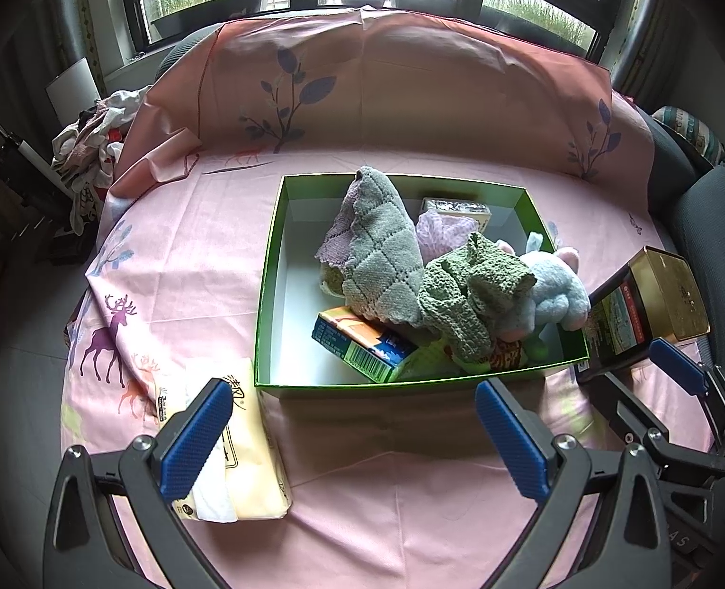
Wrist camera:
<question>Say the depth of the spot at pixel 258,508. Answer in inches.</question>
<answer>Close to 5.9 in.</answer>
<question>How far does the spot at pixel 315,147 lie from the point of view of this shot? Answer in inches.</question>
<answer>The depth is 15.9 in.</answer>
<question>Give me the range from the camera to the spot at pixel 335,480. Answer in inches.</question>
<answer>8.1 in, roughly.</answer>
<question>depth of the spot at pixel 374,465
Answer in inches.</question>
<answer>8.4 in from the camera.</answer>
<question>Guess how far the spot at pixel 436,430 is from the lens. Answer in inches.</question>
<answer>Somewhere near 9.1 in.</answer>
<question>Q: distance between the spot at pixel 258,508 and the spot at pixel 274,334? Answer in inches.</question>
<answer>Around 5.6 in, point to point.</answer>
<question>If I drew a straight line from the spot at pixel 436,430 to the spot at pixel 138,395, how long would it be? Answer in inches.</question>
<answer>My estimate is 11.6 in.</answer>
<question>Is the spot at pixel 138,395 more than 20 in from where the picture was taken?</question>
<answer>No</answer>
